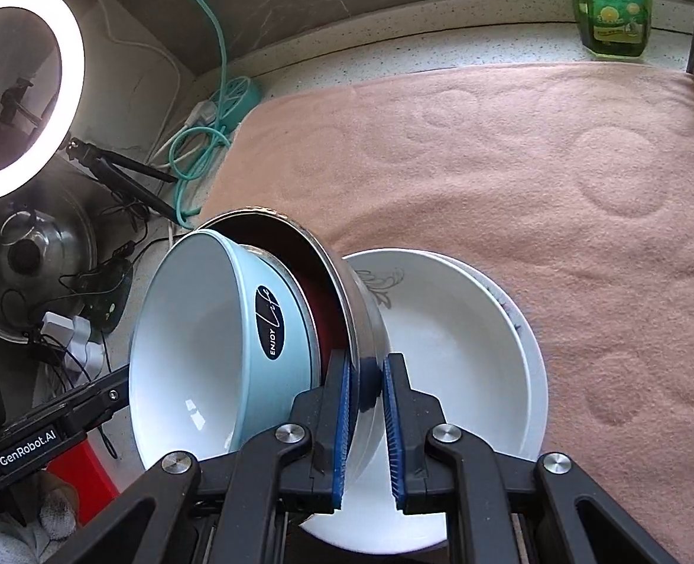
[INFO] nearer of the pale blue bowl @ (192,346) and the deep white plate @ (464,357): The pale blue bowl.
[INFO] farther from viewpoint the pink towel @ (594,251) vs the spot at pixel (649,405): The pink towel @ (594,251).
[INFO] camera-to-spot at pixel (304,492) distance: 6.5 cm.
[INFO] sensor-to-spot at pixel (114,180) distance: 41.6 cm.
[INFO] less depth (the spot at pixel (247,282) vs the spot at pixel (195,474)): The spot at pixel (195,474).
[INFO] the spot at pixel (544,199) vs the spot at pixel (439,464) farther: The spot at pixel (544,199).
